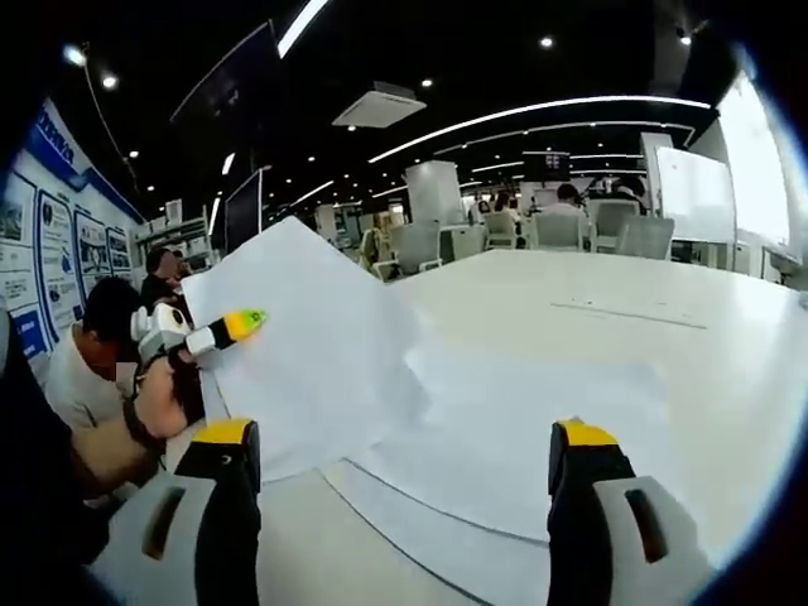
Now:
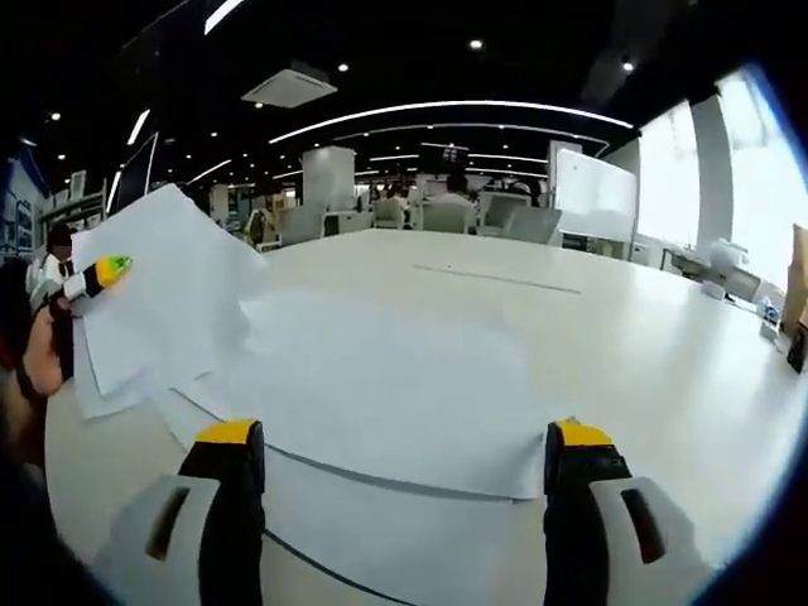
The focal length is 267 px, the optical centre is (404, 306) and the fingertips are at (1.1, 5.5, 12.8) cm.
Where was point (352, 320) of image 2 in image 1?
[514, 375]
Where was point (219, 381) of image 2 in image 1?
[396, 453]
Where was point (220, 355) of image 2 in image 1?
[394, 423]
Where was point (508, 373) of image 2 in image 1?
[655, 430]
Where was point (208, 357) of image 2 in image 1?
[379, 425]
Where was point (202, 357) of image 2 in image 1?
[374, 426]
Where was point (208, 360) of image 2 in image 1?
[380, 428]
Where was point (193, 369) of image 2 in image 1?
[364, 437]
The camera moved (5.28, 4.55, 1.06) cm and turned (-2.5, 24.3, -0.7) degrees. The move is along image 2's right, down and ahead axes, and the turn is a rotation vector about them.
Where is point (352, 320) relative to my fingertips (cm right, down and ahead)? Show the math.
Same point in image 1: (514, 375)
Lens distortion: too large to triangulate
Depth: about 26.7 cm
Right of the camera = (x - centre x) * depth / focal length = (352 - 404) * 26.7 / 267 = -5.2 cm
Down from the camera = (y - centre y) * depth / focal length = (320 - 306) * 26.7 / 267 = 1.4 cm
From the fingertips = (right, down, depth) - fingertips = (-5.2, 1.4, 26.7) - (1.1, 5.5, 12.8) = (-6.3, -4.1, 13.9) cm
Between the fingers? no
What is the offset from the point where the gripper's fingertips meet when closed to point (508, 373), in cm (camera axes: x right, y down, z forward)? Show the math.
Same point in image 1: (655, 430)
Lens distortion: too large to triangulate
Depth: about 18.3 cm
Right of the camera: about 7.7 cm
Down from the camera: about 5.0 cm
From the fingertips = (right, down, depth) - fingertips = (7.7, 5.0, 18.3) - (1.1, 5.5, 12.8) = (6.6, -0.5, 5.5) cm
Between the fingers? no
